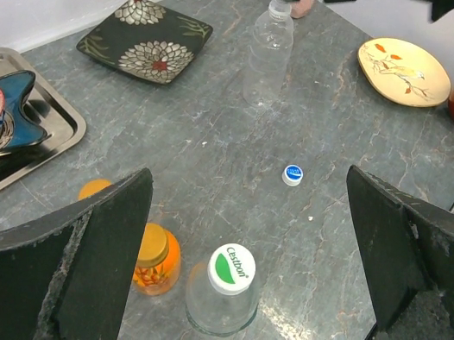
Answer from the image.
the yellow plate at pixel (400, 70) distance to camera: 28.6 inches
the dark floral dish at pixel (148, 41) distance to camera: 25.7 inches
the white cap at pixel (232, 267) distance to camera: 8.9 inches
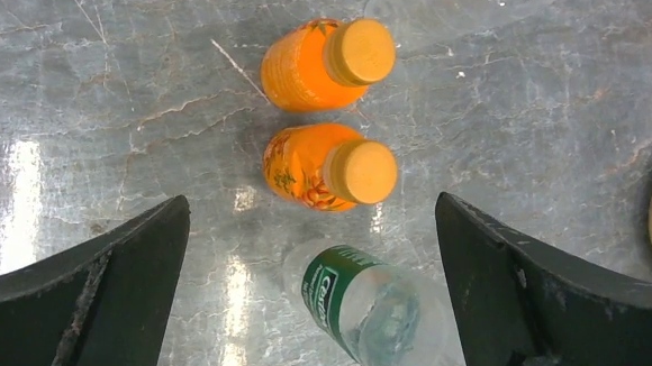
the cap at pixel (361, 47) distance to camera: 10.3 inches
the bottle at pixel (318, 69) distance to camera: 11.1 inches
